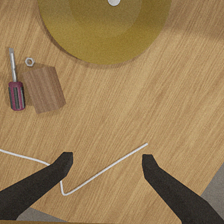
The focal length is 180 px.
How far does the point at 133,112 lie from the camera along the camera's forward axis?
39.8 cm

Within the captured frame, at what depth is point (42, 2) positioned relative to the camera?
1.098 ft

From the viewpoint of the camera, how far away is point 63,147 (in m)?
0.43

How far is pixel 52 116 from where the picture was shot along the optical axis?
410mm

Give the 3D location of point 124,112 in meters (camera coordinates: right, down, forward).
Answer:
(0.026, 0.000, 0.399)

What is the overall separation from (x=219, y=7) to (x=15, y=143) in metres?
0.51

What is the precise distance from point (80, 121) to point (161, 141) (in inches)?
7.38

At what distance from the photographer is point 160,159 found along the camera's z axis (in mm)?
423

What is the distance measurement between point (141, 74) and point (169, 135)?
0.15m

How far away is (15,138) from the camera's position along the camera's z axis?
42.7cm

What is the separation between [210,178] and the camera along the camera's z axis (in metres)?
0.43

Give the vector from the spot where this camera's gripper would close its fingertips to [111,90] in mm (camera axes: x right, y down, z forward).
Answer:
(3, -85, 232)

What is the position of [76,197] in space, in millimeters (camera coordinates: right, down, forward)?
(-87, 212, 459)

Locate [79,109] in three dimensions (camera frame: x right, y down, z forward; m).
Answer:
(-0.071, -0.007, 0.403)

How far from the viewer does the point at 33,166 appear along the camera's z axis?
44.3 cm

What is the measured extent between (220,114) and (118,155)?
24.3cm

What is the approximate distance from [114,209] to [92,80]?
32.3cm

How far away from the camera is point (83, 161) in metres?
0.43

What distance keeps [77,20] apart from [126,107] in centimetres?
19.7
